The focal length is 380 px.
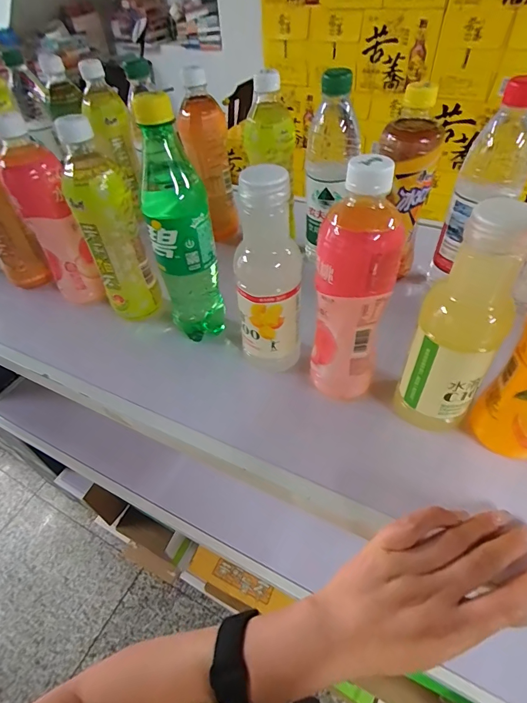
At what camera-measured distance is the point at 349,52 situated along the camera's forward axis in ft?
5.005

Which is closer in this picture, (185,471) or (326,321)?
(326,321)

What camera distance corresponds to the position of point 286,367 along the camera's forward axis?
0.425 meters

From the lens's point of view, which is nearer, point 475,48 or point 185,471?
point 185,471

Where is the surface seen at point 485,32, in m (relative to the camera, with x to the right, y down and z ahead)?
(0.767, -1.102, 1.327)

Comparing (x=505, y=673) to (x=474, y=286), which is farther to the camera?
(x=505, y=673)

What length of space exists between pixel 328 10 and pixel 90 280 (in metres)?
1.680

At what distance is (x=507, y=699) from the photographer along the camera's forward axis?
51.7 centimetres

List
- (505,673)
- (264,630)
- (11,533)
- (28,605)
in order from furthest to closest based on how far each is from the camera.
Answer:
(11,533)
(28,605)
(505,673)
(264,630)

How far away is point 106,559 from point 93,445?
0.832 meters

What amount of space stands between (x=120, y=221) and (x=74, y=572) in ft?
4.590

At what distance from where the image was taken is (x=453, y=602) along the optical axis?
0.257 metres

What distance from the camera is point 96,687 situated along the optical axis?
303 mm

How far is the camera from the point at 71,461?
74.7 centimetres

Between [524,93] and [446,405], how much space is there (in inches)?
11.33

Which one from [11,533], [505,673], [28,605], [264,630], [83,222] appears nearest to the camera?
[264,630]

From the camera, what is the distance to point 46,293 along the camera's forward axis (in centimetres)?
56.7

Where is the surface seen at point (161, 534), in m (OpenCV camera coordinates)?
(-0.266, 0.477, 1.000)

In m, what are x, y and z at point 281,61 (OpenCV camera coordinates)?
(0.078, -1.255, 1.665)

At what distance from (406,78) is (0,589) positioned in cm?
238.3

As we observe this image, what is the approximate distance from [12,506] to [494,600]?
5.595 ft

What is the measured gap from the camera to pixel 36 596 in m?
1.299

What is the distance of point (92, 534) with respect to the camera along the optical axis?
1424 millimetres
